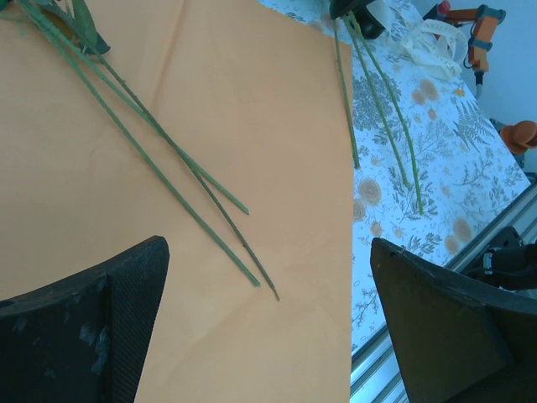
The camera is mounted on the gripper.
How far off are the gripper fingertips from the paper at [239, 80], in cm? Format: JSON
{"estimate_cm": 34.1}
